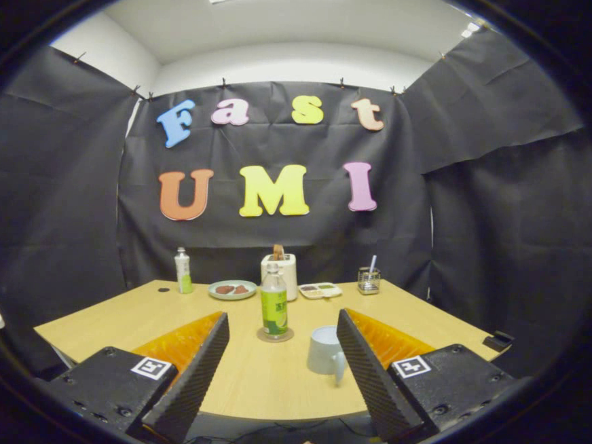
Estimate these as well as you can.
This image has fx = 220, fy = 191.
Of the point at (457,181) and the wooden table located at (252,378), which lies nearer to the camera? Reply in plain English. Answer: When the point at (457,181) and the wooden table located at (252,378) are compared by distance to the camera, the closer is the wooden table located at (252,378).
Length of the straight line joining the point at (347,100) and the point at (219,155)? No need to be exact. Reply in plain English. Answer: The segment joining the point at (347,100) and the point at (219,155) has a length of 91 cm.
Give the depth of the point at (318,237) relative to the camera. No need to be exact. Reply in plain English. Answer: The z-distance from the camera to the point at (318,237) is 109 cm.
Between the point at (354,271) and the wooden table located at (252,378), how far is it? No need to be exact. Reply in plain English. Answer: The estimated distance from the point at (354,271) to the wooden table located at (252,378) is 90 cm.
